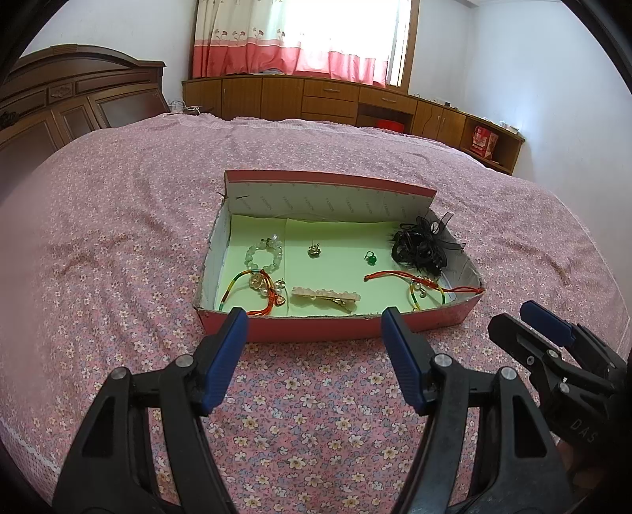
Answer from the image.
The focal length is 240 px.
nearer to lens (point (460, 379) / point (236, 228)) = point (460, 379)
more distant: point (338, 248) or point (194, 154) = point (194, 154)
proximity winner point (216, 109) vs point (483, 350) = point (483, 350)
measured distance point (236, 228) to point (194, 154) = 34.2cm
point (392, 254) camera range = 30.1cm
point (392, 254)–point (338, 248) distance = 7.1cm
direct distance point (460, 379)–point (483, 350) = 20.3cm
